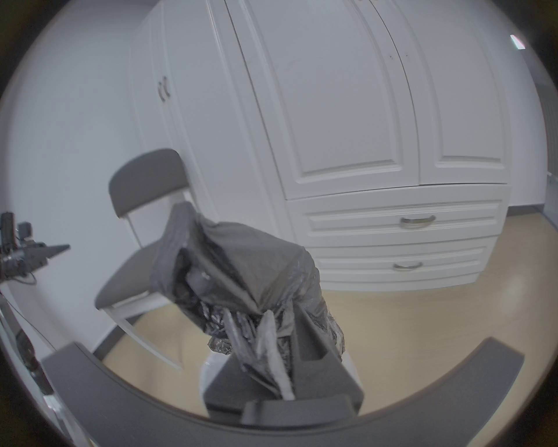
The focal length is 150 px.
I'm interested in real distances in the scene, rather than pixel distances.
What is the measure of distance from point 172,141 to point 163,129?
0.310ft

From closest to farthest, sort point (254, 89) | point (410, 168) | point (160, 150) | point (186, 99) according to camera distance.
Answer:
point (410, 168) → point (254, 89) → point (186, 99) → point (160, 150)

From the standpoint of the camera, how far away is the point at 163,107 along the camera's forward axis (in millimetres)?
458

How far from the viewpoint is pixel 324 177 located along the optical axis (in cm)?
40.4

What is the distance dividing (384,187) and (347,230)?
0.168m

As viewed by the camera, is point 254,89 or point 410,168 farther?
point 254,89

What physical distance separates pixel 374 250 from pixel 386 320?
0.899 feet

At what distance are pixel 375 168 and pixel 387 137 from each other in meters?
0.085

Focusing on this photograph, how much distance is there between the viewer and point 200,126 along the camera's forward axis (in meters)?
0.454

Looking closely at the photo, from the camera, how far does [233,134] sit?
433 millimetres

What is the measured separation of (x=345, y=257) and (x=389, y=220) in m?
0.202

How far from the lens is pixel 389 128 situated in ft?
0.912

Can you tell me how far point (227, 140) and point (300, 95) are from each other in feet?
0.886

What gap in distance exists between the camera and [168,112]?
463 mm

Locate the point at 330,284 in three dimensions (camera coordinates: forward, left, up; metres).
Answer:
(0.611, -0.221, -0.260)

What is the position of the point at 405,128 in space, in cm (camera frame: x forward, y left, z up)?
(25.9, -30.7, 23.1)

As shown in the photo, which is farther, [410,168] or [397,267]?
[397,267]

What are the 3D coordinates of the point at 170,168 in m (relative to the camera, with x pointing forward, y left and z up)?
(0.520, 0.451, 0.228)

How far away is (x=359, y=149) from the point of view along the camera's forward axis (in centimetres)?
33.2

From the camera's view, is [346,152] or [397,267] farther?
[397,267]

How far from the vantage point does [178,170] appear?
53.4 cm

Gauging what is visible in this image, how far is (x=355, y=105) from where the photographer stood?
11.13 inches

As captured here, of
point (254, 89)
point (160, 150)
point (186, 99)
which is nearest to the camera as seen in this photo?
point (254, 89)
